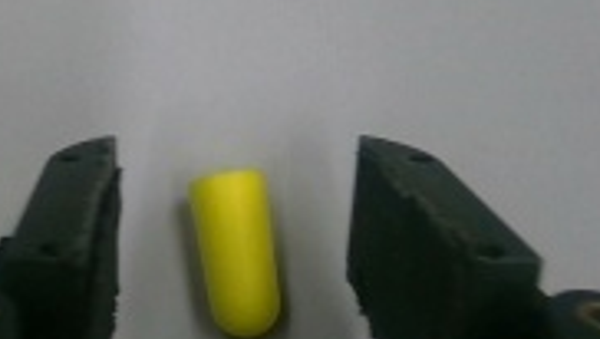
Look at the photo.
Query: What's the z-distance of the surface at [426, 334] from the camera? Reply in plain English.
Result: Around 80 mm.
Query: camera to the surface at [235, 215] distance pls
Reply in plain English.
Result: I'd say 109 mm.
Query: I want to know how far the surface at [74, 133] is from the camera. Reply in plain English.
Result: 121 mm or so.
Query: Please report the distance between the lens and the surface at [476, 143]. Reply in plain English.
Result: 132 mm.
Query: If you measured straight from the surface at [225, 24] to the surface at [426, 334] with a ruler, what would you get? Reply in plain English.
Result: It comes to 73 mm.
